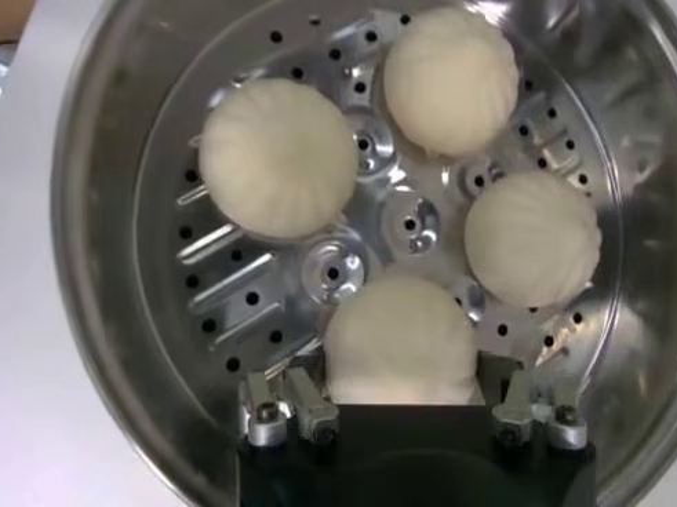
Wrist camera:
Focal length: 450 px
Question: How far does point column 672, row 193 lie from the point of view of this shot?
Answer: 21.3 cm

Question: I'd like the distance from the camera to point column 381, row 449.
Answer: 13.9 cm

Question: how much further is point column 332, row 299 than point column 95, row 194 from the cam
Answer: 6.2 cm

Question: Compare point column 44, row 131 with point column 668, row 407: which one is closer to the camera?
Answer: Point column 668, row 407

